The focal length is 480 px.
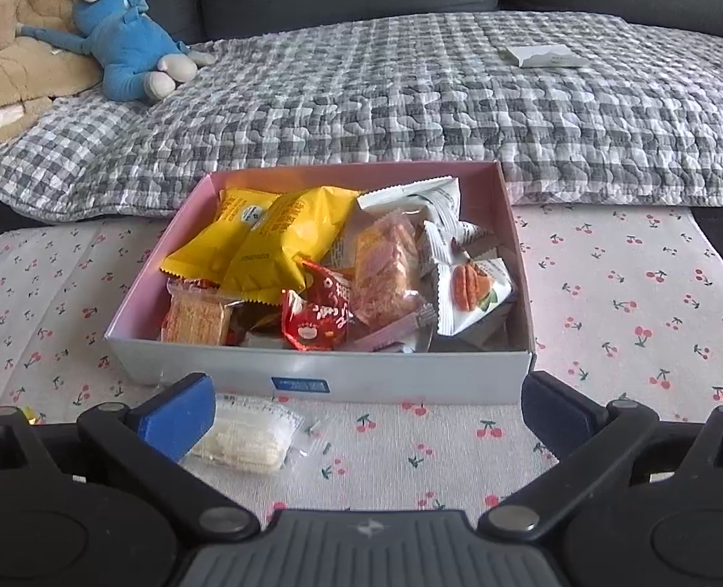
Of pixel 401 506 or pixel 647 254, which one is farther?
pixel 647 254

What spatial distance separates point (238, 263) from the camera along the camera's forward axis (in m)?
0.305

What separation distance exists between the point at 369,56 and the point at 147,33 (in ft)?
1.252

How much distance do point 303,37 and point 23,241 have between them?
21.03 inches

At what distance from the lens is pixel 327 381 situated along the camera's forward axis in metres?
0.264

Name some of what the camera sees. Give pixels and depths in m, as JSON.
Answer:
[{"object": "box", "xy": [405, 375], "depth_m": 0.254}, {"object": "cracker pack", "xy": [254, 434], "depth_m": 0.245}]

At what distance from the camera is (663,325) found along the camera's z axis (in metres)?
0.285

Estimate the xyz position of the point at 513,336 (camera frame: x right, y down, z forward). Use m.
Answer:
(0.087, 0.025, 0.271)

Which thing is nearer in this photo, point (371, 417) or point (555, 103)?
point (371, 417)

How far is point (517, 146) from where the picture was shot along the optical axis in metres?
0.389

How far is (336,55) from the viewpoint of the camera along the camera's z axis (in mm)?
623

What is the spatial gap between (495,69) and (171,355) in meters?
0.409

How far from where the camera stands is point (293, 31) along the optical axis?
756 millimetres

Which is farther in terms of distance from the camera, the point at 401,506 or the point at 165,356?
the point at 165,356

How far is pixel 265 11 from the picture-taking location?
0.763m

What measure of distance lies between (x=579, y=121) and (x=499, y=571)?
0.424 meters

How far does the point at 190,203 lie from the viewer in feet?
1.242

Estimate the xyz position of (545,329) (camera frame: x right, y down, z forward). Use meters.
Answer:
(0.119, 0.024, 0.300)
